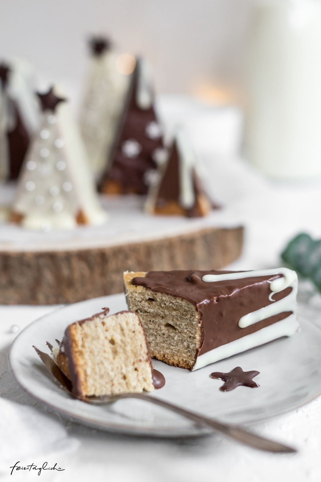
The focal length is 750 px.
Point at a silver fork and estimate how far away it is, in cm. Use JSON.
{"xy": [180, 410], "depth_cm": 32.9}
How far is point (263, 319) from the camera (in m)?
0.41
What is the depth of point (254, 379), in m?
0.37
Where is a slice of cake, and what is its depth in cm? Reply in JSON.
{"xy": [212, 311], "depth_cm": 38.8}
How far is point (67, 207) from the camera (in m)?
0.56
